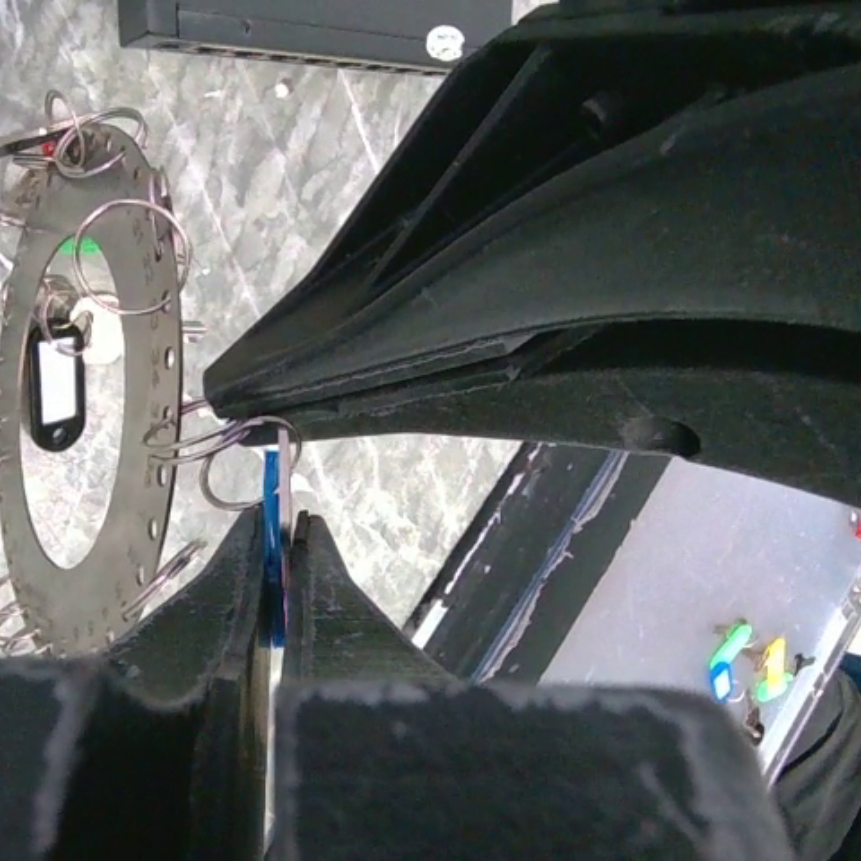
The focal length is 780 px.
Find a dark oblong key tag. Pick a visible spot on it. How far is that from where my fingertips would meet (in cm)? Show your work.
Where the fingertips would meet: at (289, 526), depth: about 14.9 cm
Dark oblong key tag: at (56, 363), depth: about 26.9 cm
Ahead = object depth - fingertip depth = 26.9 - 14.9 = 12.0 cm
Right of the fingertips: about -8.6 cm
Down from the fingertips: about -4.3 cm
Total distance = sqrt(ahead^2 + right^2 + down^2) = sqrt(12.0^2 + (-8.6)^2 + (-4.3)^2) = 15.4 cm
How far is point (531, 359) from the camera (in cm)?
10.3
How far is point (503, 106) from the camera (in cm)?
11.1
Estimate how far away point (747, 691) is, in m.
0.662
